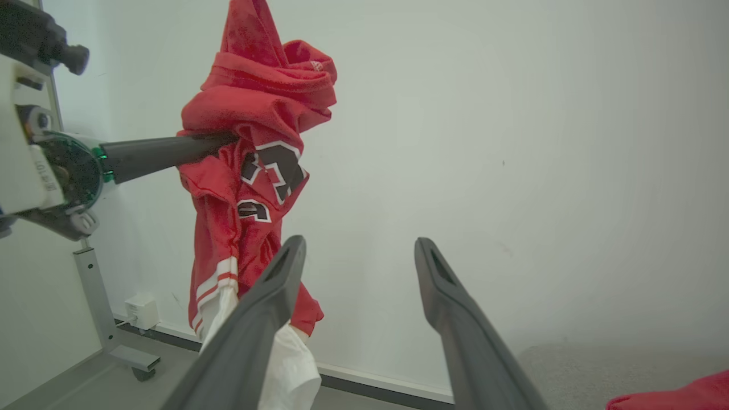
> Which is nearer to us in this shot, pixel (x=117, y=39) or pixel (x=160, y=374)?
Pixel (x=117, y=39) is closer to the camera.
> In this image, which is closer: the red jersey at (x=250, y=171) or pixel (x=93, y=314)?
Pretty sure it's the red jersey at (x=250, y=171).
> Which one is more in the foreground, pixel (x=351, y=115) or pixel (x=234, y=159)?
Pixel (x=234, y=159).
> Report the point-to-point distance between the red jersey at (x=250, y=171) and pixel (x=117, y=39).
The distance is about 34.1 inches.
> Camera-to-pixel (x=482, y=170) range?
20.0 inches, roughly.
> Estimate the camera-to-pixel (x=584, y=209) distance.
That's 18.6 inches.
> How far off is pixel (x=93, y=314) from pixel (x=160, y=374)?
It's about 10.0 inches.
